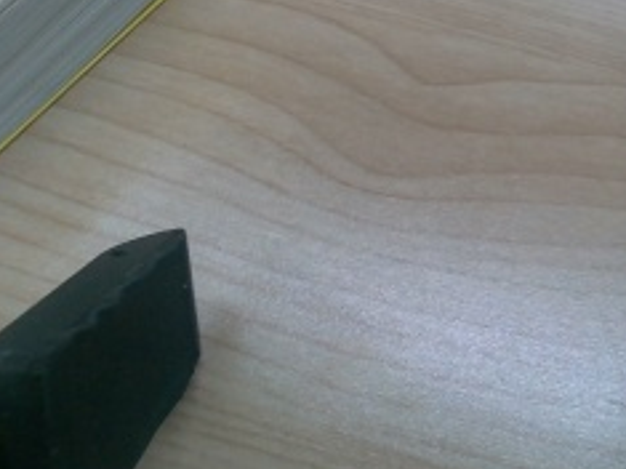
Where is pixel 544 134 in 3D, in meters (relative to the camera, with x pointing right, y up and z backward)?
(0.048, 0.021, -0.114)

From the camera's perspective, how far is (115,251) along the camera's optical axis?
0.085 metres

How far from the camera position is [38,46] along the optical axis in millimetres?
126

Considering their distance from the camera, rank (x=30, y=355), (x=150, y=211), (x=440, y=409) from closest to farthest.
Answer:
(x=30, y=355), (x=440, y=409), (x=150, y=211)

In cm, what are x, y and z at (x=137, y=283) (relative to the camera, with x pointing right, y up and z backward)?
(-2.1, -0.6, -7.6)

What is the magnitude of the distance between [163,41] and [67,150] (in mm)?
33

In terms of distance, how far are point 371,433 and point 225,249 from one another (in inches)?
1.73

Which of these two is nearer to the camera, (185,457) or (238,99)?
(185,457)

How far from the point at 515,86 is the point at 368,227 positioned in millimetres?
46

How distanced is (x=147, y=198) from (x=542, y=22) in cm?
9.5

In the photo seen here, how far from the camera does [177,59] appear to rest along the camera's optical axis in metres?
0.137

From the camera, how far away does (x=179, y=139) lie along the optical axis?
0.128m

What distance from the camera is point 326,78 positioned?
129mm

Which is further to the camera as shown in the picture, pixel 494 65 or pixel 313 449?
pixel 494 65

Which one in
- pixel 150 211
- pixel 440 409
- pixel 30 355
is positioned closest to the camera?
pixel 30 355

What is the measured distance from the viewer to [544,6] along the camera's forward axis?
0.422 ft

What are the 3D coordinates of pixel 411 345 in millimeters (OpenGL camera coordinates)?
(17, -19, -100)

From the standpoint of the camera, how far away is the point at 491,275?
0.338 feet

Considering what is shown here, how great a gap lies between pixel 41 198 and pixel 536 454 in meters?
0.106

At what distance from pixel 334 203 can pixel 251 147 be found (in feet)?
0.074

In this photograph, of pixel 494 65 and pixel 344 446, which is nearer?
pixel 344 446

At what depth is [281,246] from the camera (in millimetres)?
113

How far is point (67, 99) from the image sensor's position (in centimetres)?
13.7
